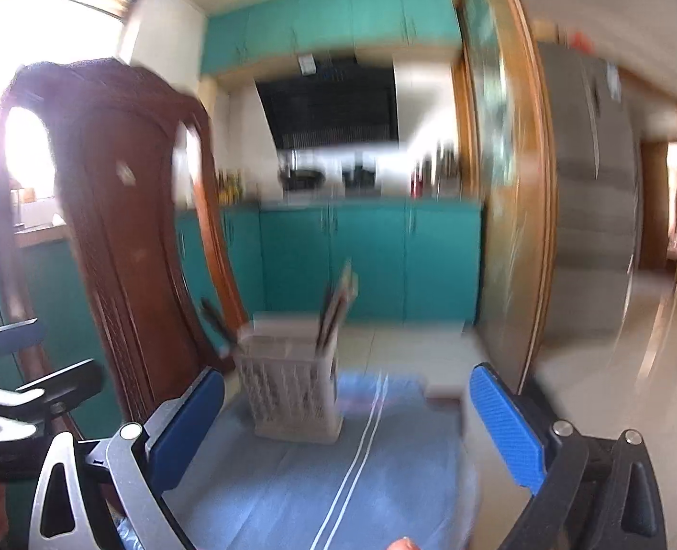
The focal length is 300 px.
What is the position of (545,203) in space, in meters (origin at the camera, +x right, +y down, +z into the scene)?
(0.640, -0.229, 0.732)

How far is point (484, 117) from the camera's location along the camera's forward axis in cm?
131.3

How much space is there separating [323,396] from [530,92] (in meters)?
1.09

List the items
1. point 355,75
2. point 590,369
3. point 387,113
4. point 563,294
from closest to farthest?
point 590,369, point 563,294, point 355,75, point 387,113

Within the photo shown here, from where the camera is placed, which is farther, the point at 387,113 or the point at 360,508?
the point at 387,113

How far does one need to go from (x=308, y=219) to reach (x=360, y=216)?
29.7 centimetres

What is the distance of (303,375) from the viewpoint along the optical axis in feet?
1.19

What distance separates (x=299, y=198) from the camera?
1648 mm

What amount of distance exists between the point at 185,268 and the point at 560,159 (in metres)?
1.86

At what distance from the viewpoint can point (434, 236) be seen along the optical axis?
60.52 inches

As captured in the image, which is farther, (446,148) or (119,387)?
(446,148)

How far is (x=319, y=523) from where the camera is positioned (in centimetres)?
24.3

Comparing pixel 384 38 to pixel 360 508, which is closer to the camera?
pixel 360 508

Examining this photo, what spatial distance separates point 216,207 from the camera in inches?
19.50

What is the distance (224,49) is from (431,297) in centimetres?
223.6

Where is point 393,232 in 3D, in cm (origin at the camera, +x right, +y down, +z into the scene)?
(30.0, -23.3, 157.5)

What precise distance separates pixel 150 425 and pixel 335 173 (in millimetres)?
2125

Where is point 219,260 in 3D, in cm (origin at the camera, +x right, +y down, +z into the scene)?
(-21.3, -2.7, 49.8)

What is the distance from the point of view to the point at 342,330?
5.878ft

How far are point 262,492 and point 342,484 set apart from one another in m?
0.10

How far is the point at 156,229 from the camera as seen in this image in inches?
14.65

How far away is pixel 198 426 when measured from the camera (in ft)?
0.28

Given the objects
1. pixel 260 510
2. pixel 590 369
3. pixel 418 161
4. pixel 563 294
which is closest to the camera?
pixel 260 510
